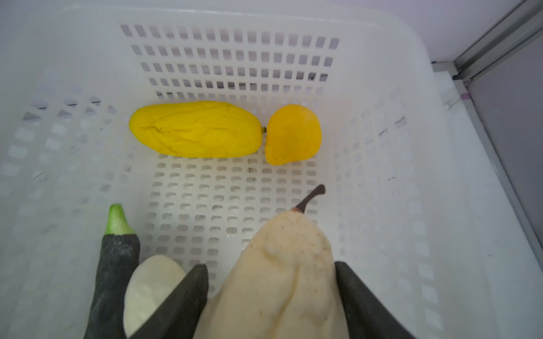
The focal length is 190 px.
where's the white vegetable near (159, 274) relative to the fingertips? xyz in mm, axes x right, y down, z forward -81, 28, 49
